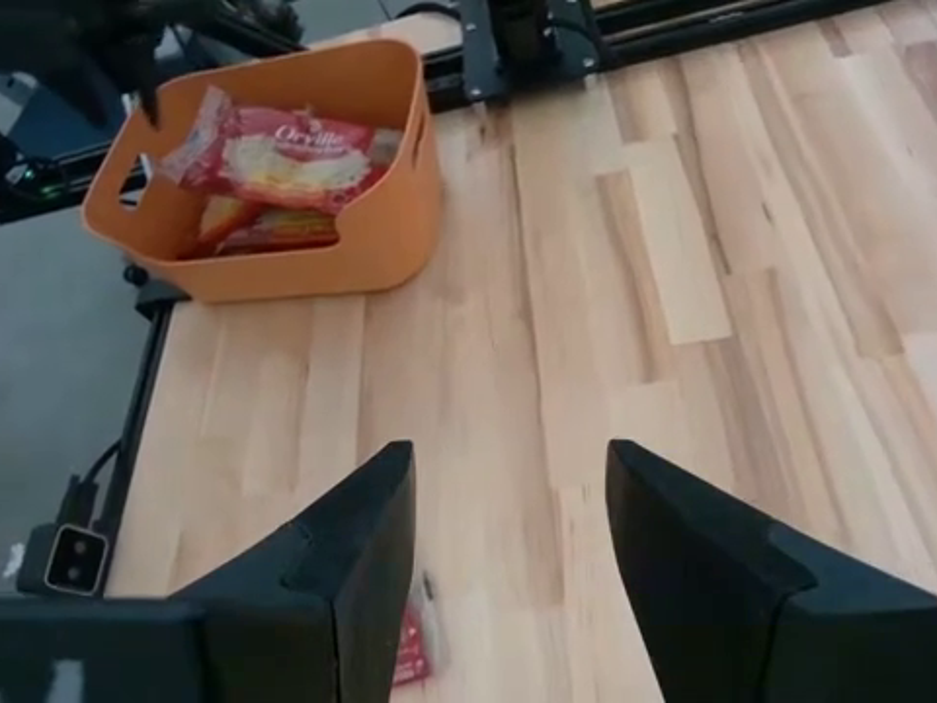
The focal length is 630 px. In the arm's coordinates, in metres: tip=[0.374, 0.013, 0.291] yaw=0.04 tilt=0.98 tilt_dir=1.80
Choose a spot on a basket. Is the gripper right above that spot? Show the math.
Basket: at (307, 270)
Spot straight below the gripper: (622, 678)
Error right in the image ≈ -0.201 m
Error up in the image ≈ 0.293 m
Image right, in the arm's axes = (cos(yaw), sin(yaw)) = (cos(0.04), sin(0.04)) = (0.999, 0.040)
Image up, in the arm's axes = (-sin(yaw), cos(yaw)) = (-0.040, 0.999)
Move = error right × image right + error up × image up = -0.201 × (0.999, 0.040) + 0.293 × (-0.040, 0.999) = (-0.213, 0.285) m
Goal = tip + move = (0.374, 0.013) + (-0.213, 0.285) = (0.161, 0.298) m
Distance to move = √((-0.213)² + 0.285²) = 0.356 m
Lined up (within 0.02 m)? 0.356 ≥ 0.02, so no
